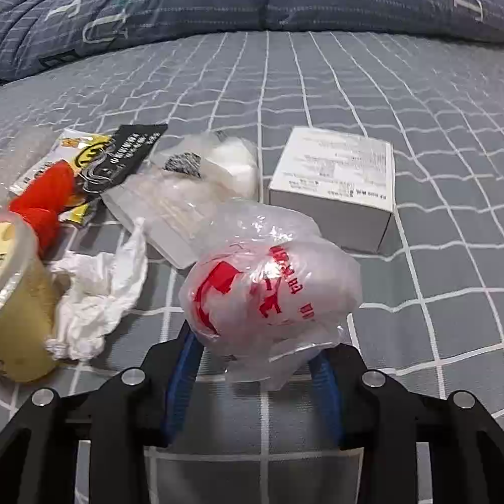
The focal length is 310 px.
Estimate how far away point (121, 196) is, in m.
0.200
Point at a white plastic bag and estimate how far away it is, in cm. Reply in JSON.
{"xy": [269, 293], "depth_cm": 8.1}
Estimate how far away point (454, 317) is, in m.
0.146
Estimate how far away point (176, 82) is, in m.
0.405
